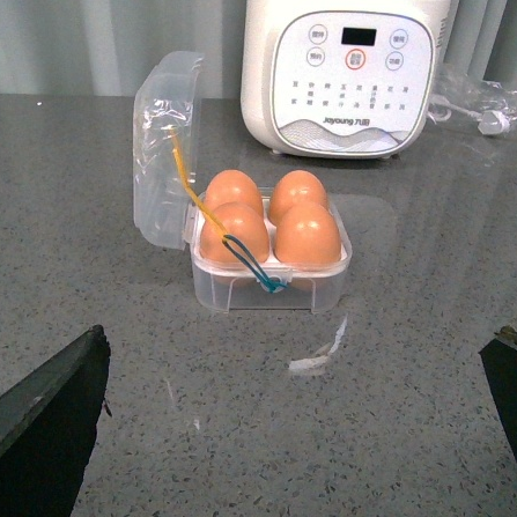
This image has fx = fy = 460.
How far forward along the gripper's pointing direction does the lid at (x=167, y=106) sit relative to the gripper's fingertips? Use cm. Something like 15.1 cm.
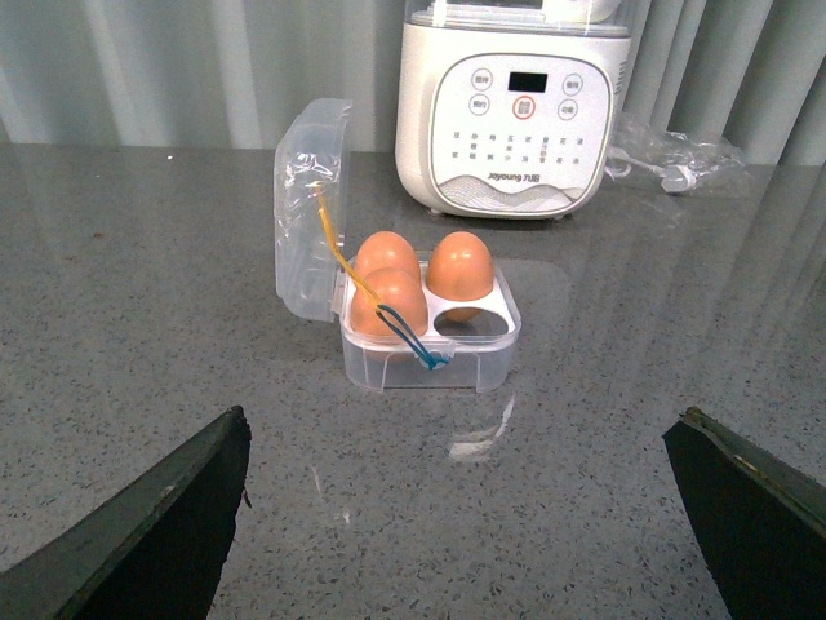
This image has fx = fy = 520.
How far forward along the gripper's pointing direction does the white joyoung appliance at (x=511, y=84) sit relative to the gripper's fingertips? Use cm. Something like 37.7 cm.
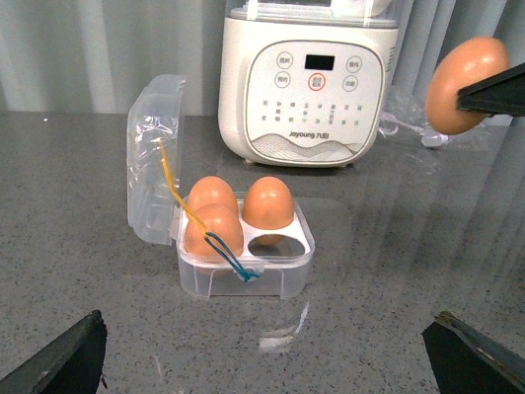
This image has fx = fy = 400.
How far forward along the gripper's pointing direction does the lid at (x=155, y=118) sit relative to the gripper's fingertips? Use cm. Something like 15.0 cm.
